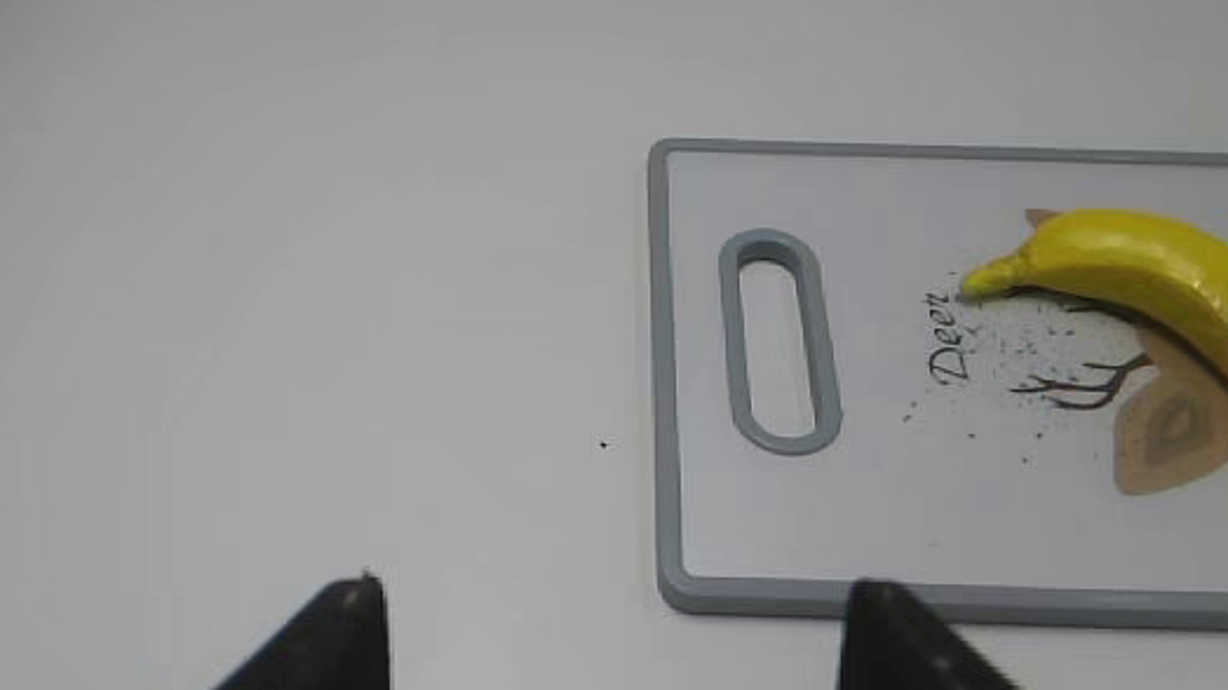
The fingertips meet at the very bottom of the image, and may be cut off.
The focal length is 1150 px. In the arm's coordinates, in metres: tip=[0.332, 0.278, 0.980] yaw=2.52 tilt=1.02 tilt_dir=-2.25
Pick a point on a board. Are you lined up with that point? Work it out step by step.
Board: pixel (693, 423)
Going straight down, the gripper lands: below the image
Gap right in the image ≈ 0.052 m
Gap up in the image ≈ 0.189 m
Image right, in the arm's axes = (cos(yaw), sin(yaw)) = (cos(2.52), sin(2.52)) = (-0.813, 0.582)
Image up, in the arm's axes = (-sin(yaw), cos(yaw)) = (-0.582, -0.813)
Move = gap right * image right + gap up * image up = 0.052 * (-0.813, 0.582) + 0.189 * (-0.582, -0.813) = (-0.152, -0.123) m
Target = tip + move = (0.332, 0.278) + (-0.152, -0.123) = (0.180, 0.155) m
Length of the move = sqrt((-0.152)^2 + (-0.123)^2) = 0.196 m
Lined up (within 0.02 m)? 0.196 >= 0.02, so no
